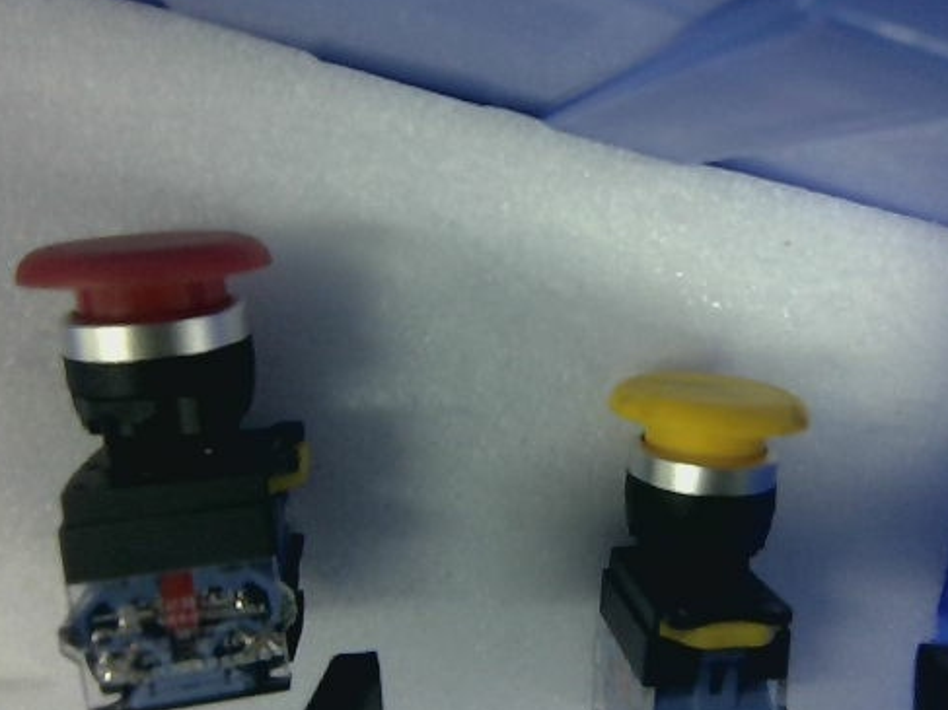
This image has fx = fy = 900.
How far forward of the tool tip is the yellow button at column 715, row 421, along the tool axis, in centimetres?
~1.1 centimetres.
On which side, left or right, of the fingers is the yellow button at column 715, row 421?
Right.
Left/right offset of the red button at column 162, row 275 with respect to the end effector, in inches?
Left 3.0 inches.
